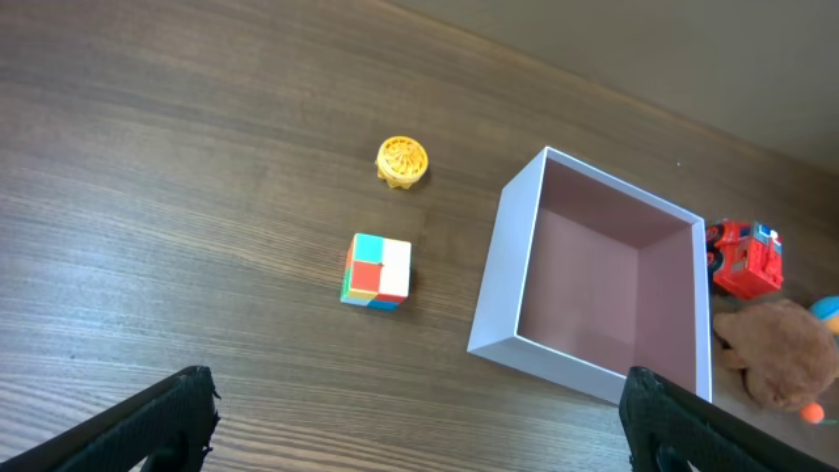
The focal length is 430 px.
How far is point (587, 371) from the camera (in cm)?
34.8
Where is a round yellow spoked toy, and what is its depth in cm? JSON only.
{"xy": [403, 157], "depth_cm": 43.3}
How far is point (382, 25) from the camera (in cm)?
52.6
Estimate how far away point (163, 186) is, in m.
0.376
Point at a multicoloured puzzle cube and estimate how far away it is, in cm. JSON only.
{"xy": [376, 269], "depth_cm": 35.3}
